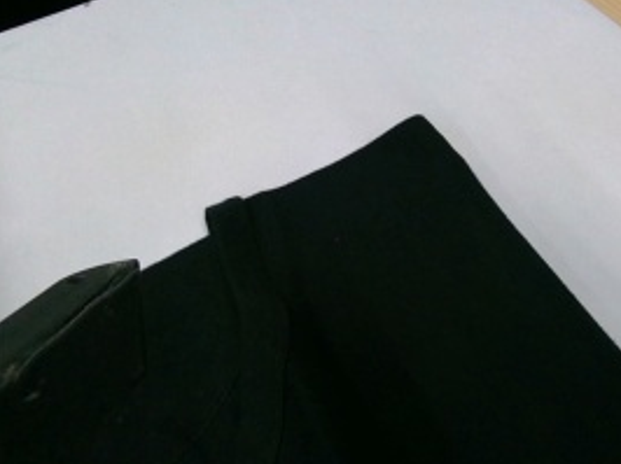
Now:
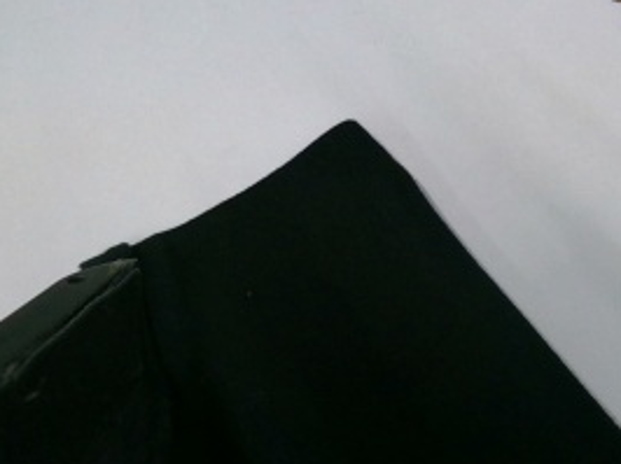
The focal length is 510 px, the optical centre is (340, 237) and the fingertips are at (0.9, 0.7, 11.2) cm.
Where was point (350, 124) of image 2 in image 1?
[419, 119]
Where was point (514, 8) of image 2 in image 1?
[550, 39]
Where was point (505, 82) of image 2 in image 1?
[540, 96]
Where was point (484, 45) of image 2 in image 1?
[524, 66]
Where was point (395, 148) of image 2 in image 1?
[453, 140]
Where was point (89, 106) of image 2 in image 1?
[203, 92]
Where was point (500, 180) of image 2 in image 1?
[535, 170]
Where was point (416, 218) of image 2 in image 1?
[469, 194]
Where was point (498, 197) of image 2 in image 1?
[533, 182]
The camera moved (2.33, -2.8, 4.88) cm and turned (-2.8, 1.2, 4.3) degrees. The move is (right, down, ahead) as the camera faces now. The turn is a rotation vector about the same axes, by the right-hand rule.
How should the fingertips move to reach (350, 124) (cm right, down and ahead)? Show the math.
Same point in image 1: (419, 119)
Lens distortion: small
Corrected for the turn = (419, 119) rotated by (2.8, -1.2, -4.3) degrees = (399, 88)
Parallax in x = 399 - 350 = 49 px
Pixels from centre = 399 - 340 = 59 px
Depth = (focal length * move right - pixels from centre * move ahead) / parallax = (510 * 2.33 - 59 * 4.88) / 49 = (1188.3 - 287.92) / 49 = 900.38 / 49 = 18.4 cm
Right of the camera = (x - centre x) * depth / focal length = (350 - 340) * 18.4 / 510 = 0.4 cm
Down from the camera = (y - centre y) * depth / focal length = (124 - 237) * 18.4 / 510 = -4.1 cm
Offset = (right, down, depth) - fingertips = (0.4, -4.1, 18.4) - (0.9, 0.7, 11.2) = (-0.5, -4.8, 7.2) cm
If I closed now, would that point be between the fingertips? no
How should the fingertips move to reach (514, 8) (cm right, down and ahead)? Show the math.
Same point in image 1: (550, 39)
Lens distortion: small, but the point shifts too little to triangulate reliably
Estimated depth ~ 21.7 cm
Right of the camera ~ 7.5 cm
Down from the camera ~ -9.9 cm
Offset = (right, down, depth) - fingertips = (7.5, -9.9, 21.7) - (0.9, 0.7, 11.2) = (6.6, -10.6, 10.5) cm
If I closed now, would that point be between the fingertips? no
